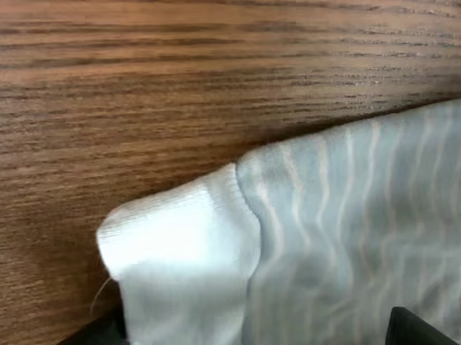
- Left or right: where is the pale blue-white striped garment near (430, 209) relative to the jaws?
- Right
- What's the gripper-frame vertical offset between the gripper's line and the pale blue-white striped garment near (430, 209)?
- Up: 15 millimetres
- how far do the fingers have to go forward to get to the pale blue-white striped garment near (430, 209)
- 38 millimetres
